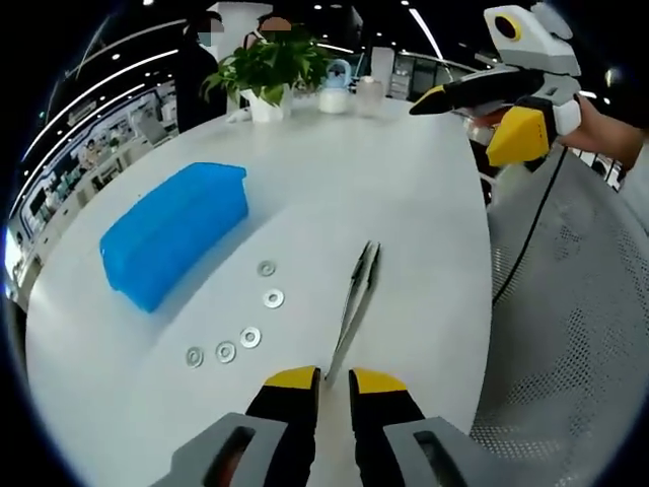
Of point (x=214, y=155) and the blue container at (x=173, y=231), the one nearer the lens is the blue container at (x=173, y=231).
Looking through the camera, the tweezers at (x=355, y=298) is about 16cm away.
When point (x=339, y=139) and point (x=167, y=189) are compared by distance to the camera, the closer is point (x=167, y=189).
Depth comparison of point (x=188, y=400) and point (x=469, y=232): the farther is point (x=469, y=232).
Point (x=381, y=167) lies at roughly 31cm from the camera.
